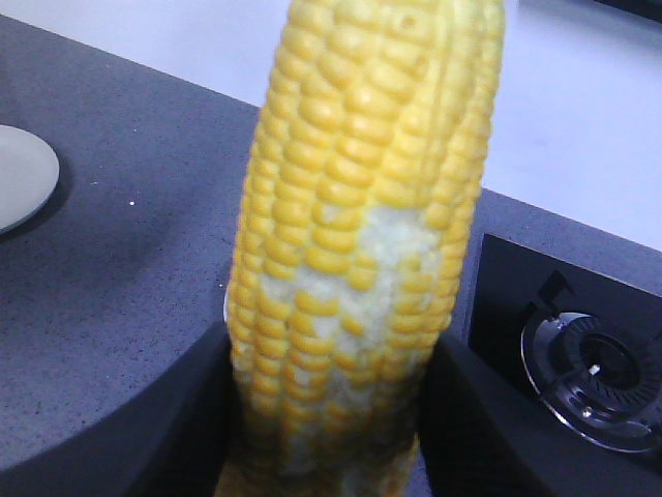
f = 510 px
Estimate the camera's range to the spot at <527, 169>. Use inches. Approximately 27.8 inches
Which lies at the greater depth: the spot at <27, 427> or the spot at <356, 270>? The spot at <27, 427>
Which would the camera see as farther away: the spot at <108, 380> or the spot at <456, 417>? The spot at <108, 380>
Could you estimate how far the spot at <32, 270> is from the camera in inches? Approximately 20.0 inches
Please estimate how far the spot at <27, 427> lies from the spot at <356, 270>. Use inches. Approximately 17.1 inches
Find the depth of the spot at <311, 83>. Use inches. Approximately 3.3 inches
